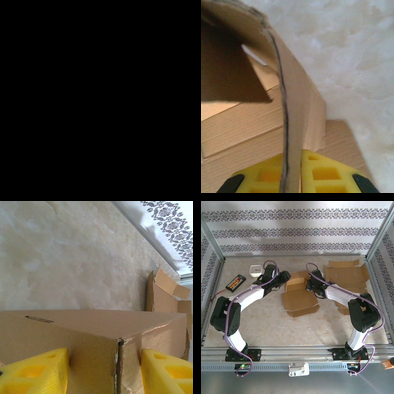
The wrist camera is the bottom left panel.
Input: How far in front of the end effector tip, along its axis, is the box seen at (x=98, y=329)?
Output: Something like 0.8cm.
